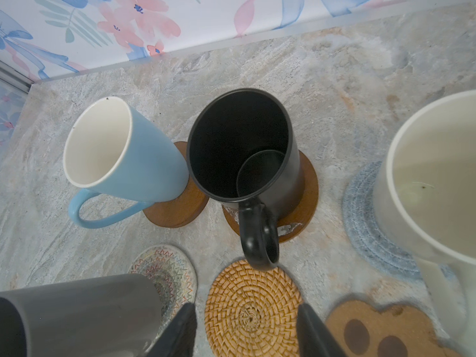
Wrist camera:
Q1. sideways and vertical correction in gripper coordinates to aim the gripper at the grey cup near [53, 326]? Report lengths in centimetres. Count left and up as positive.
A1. [12.1, -4.7]

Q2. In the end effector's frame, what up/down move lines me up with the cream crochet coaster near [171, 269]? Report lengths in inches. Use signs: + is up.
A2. -4.3

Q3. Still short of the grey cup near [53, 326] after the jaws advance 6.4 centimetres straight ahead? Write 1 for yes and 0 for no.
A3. 0

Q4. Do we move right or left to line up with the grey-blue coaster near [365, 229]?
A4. right

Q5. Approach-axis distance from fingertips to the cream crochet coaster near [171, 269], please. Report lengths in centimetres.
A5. 13.2

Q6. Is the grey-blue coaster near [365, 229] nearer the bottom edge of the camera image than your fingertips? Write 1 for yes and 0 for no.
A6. 0

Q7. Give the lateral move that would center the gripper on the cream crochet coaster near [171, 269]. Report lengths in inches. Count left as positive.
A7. 3.4

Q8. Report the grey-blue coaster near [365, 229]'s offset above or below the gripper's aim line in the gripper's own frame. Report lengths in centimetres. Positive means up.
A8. -3.3

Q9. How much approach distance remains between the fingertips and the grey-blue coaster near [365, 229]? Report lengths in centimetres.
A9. 10.2

